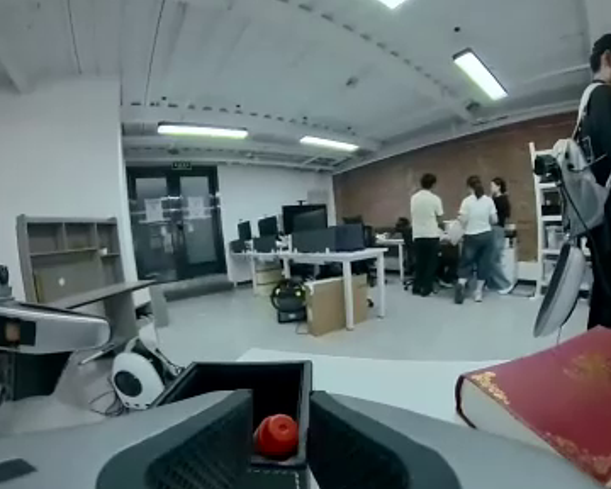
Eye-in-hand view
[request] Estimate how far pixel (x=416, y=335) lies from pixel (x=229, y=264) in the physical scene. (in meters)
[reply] The distance is about 3.834 m.
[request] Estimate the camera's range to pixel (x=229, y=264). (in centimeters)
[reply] It's roughly 502.3 cm from the lens.
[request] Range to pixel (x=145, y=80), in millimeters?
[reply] The camera is 2312 mm from pixel (x=145, y=80).
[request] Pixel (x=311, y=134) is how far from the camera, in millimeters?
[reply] Depth: 4328 mm.
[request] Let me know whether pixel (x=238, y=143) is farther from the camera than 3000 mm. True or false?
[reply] true
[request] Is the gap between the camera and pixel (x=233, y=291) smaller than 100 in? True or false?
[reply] false
